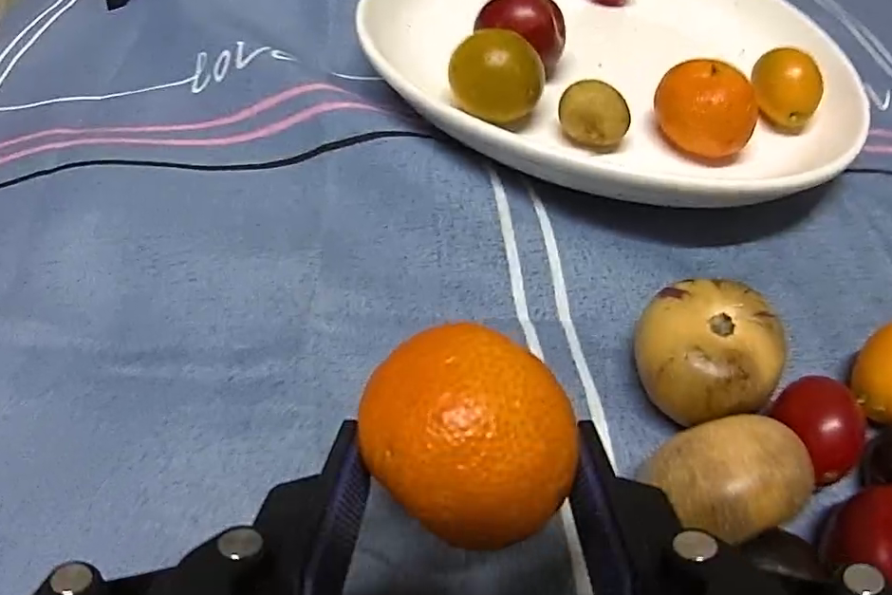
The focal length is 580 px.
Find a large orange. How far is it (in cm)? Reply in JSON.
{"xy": [467, 435], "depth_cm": 9.4}
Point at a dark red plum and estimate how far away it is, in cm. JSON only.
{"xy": [521, 23], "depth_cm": 23.2}
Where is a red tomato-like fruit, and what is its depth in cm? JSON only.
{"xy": [819, 427], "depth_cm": 13.2}
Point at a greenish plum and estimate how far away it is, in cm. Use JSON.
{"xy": [495, 75], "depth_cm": 21.2}
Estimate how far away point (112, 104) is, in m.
0.252
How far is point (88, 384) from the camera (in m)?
0.158
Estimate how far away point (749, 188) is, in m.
0.177
